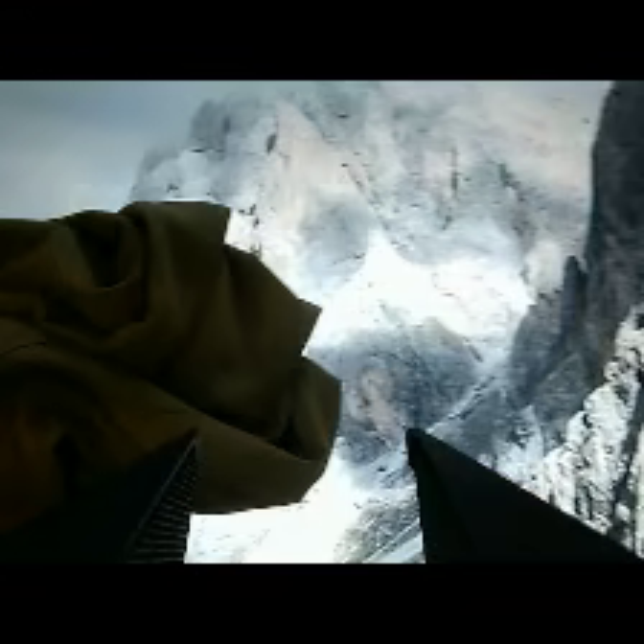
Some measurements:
**Question:** Camera-to-pixel (314, 159) range? In cm, please. Round it. Leave out the unit.
**Answer:** 46

**Question:** distance camera pixel (274, 222)
In cm, please. Round it. Leave out the unit.
**Answer:** 46

**Question:** For this image, is pixel (389, 378) less than 80 centimetres away from the camera? Answer yes or no.
**Answer:** Yes

**Question:** the depth at pixel (585, 406)? In cm, please. Round it. Leave out the unit.
**Answer:** 41

**Question:** Determine whether pixel (567, 323) is positioned at a distance of less than 30 centimetres from the camera. Answer yes or no.
**Answer:** No

**Question:** distance from camera to pixel (481, 360)? In cm, please. Round it. Leave out the unit.
**Answer:** 42

